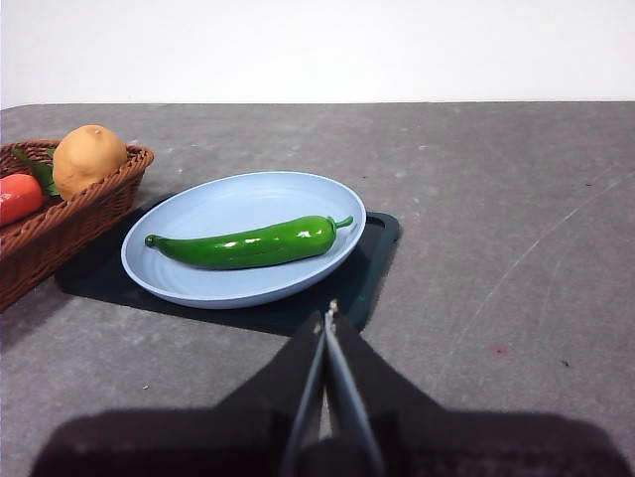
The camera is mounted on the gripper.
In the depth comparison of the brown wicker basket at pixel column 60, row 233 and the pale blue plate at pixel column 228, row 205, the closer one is the brown wicker basket.
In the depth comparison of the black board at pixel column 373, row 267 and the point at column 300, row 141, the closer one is the black board at pixel column 373, row 267.
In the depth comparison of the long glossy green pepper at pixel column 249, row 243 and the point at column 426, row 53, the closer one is the long glossy green pepper at pixel column 249, row 243.
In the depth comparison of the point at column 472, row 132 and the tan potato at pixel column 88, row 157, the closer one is the tan potato at pixel column 88, row 157.
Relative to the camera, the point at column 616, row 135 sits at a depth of 53.8 centimetres.
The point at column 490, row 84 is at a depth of 68.0 centimetres.
